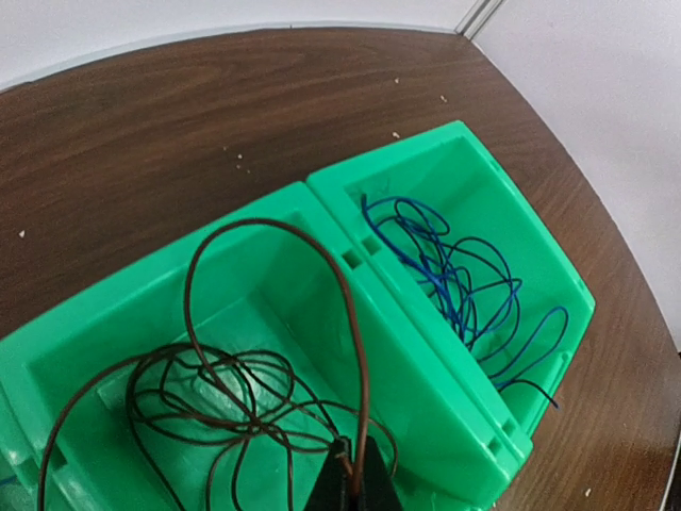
**Let me know the depth of pixel (270, 238). Use centimeters. Format: JSON**
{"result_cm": 12.8}

**Let me know the depth of pixel (421, 317). Use centimeters. Format: JSON**
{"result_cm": 12.4}

**Let me know the depth of pixel (426, 96). Use centimeters. Format: JSON**
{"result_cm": 33.9}

**Let me know the depth of pixel (247, 340). Use centimeters. Format: JSON**
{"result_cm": 17.1}

**Let me know the depth of pixel (538, 413). Use centimeters. Format: JSON**
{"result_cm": 17.5}

**Let me know the depth of pixel (628, 95). Use centimeters. Format: JSON**
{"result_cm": 38.1}

**What's the camera depth reading for pixel (116, 383) (centimeters)? Format: JSON**
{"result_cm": 13.4}

**Distance between pixel (426, 96) and pixel (270, 238) please
Use centimeters. Format: JSON**
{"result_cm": 29.0}

